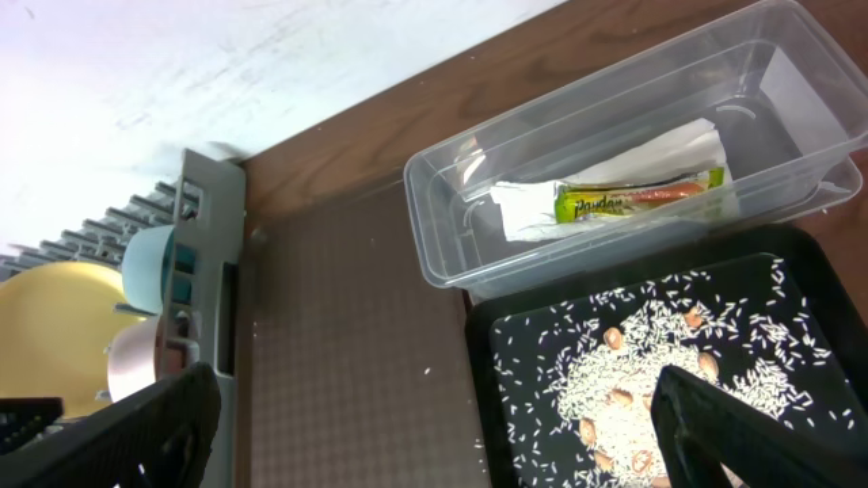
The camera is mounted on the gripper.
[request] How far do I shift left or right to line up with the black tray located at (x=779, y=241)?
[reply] It's 0.268m to the right.
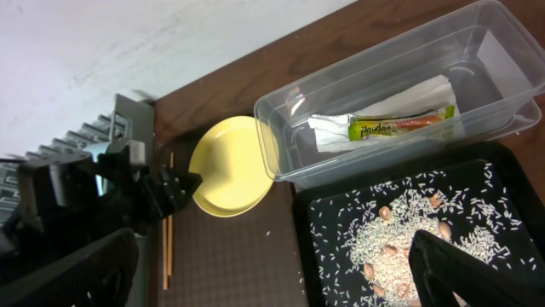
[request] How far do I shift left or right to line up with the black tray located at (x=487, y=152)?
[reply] It's 0.268m to the right.
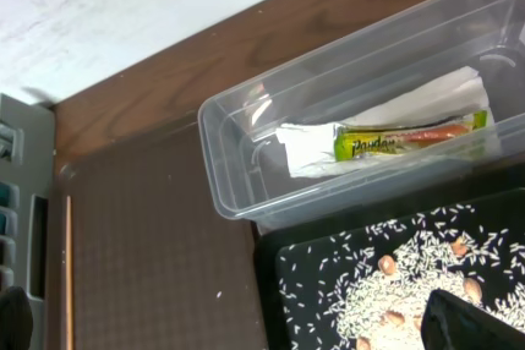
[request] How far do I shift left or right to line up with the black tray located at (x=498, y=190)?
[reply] It's 0.247m to the right.
